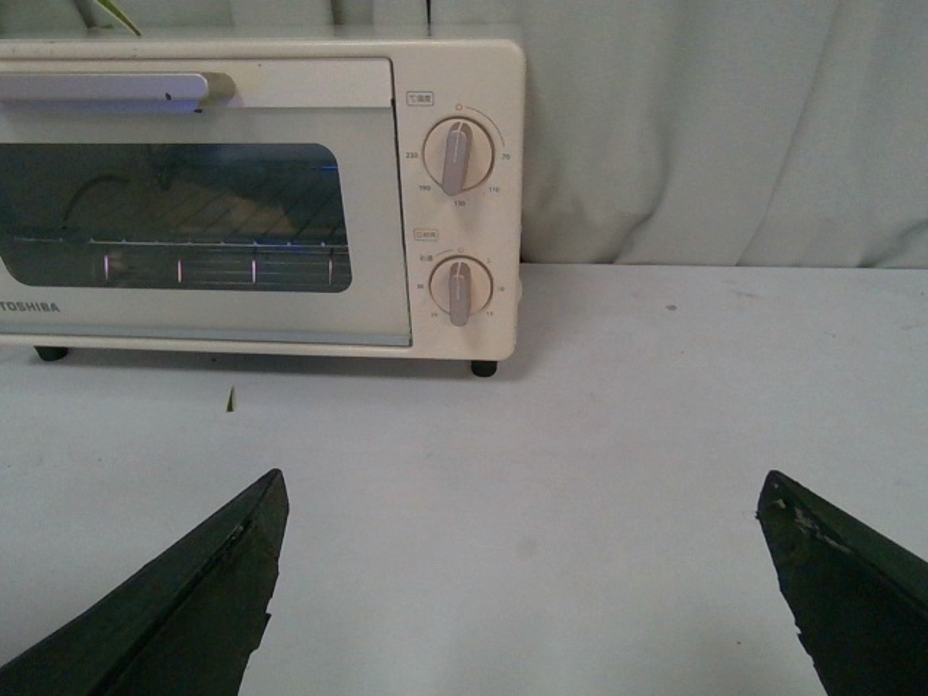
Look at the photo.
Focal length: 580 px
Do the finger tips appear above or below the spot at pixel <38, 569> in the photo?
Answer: In the photo, the finger tips are above the spot at pixel <38, 569>.
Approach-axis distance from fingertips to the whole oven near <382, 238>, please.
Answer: Still 23.7 cm.
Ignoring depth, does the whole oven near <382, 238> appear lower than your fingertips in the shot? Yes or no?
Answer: No.
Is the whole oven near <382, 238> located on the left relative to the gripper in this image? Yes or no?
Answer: Yes
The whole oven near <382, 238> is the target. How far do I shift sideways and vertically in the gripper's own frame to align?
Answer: Move 5.5 cm to the left and 3.6 cm down.
